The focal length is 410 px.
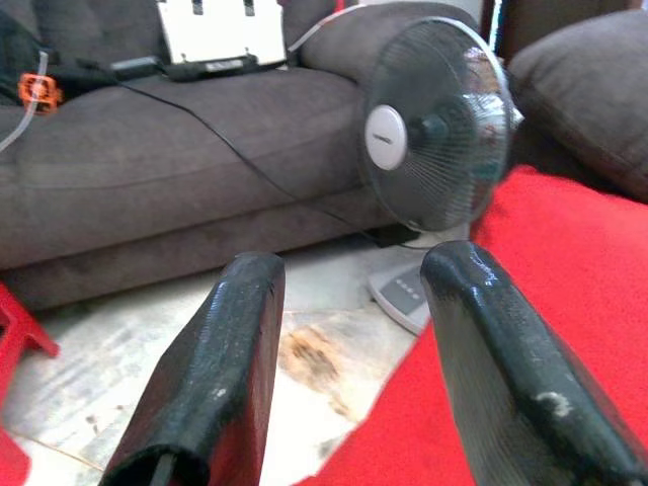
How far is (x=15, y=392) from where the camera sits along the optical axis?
76.0 cm

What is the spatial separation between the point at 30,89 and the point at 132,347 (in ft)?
1.983

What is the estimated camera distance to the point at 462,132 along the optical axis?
0.598 metres

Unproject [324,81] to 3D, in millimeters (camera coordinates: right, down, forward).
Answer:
(-4, -345, 878)

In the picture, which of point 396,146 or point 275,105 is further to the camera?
point 275,105

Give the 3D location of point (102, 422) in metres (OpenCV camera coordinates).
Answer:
(-0.383, 0.311, 0.700)

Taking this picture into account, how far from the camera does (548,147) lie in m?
0.437

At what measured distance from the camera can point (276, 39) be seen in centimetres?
102.6

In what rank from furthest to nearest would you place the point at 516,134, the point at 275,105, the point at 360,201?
the point at 360,201
the point at 275,105
the point at 516,134

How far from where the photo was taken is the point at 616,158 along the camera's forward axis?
360mm

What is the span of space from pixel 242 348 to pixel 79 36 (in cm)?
125.5

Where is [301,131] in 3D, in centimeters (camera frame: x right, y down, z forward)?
(-4.9, -21.9, 81.1)

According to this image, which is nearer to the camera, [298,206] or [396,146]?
[396,146]

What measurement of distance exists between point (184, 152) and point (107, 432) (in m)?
0.503

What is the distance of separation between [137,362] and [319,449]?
40.5 cm

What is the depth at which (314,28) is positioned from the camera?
3.797ft

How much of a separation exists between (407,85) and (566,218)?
36.9 centimetres

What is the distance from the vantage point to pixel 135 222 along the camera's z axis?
0.780 metres

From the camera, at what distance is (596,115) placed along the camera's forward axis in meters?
0.368

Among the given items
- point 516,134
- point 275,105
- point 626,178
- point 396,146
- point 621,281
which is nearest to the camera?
point 621,281

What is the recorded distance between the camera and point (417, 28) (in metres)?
0.632

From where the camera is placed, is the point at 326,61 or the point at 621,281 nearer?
the point at 621,281

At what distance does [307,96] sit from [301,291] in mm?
426
